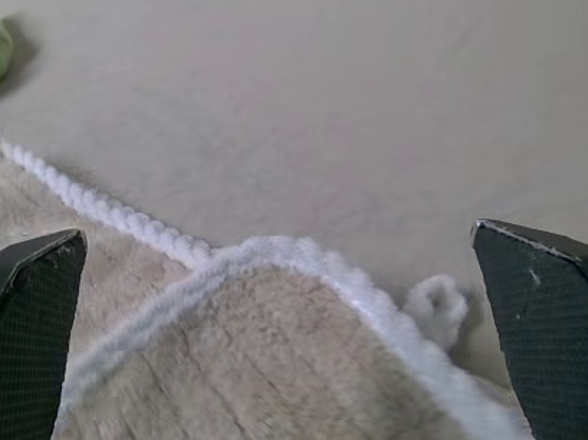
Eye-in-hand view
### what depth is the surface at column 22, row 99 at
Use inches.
14.3 inches.

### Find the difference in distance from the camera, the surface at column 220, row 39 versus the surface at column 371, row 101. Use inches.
Depth difference is 3.1 inches.

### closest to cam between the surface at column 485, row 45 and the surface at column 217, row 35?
The surface at column 485, row 45.

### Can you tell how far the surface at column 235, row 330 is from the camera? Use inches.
It's about 6.1 inches away.

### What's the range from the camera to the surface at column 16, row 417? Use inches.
Depth: 2.6 inches.

